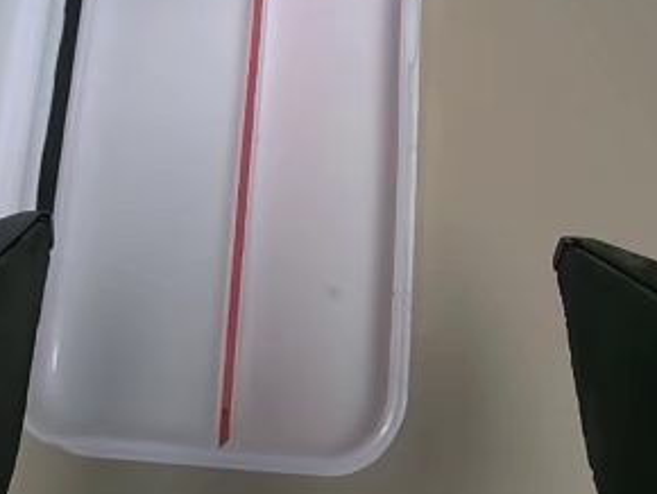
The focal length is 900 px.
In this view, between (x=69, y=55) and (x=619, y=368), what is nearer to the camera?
(x=619, y=368)

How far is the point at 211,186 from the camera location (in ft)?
0.69

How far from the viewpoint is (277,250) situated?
0.21 meters

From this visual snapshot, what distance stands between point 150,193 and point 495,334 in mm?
85

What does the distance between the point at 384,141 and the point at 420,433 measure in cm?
6.7

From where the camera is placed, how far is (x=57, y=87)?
0.21 meters

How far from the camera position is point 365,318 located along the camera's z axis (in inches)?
7.90

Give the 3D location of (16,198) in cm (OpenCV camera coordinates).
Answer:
(-7.2, -1.1, 20.2)

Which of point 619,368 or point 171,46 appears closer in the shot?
point 619,368

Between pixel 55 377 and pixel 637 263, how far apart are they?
0.448ft

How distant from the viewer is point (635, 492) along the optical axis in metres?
0.10

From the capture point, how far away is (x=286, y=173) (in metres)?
0.21

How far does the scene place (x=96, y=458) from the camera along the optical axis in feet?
0.65

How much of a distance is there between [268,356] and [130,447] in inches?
1.42

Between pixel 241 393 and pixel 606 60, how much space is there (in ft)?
0.37

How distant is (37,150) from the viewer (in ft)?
0.68

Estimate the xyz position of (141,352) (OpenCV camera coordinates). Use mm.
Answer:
(-42, 24, 201)

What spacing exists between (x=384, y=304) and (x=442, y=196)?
29mm

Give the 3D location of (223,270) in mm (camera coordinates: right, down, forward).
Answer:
(-24, 5, 205)

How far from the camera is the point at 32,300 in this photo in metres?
0.11

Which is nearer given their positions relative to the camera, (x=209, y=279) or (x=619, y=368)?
(x=619, y=368)
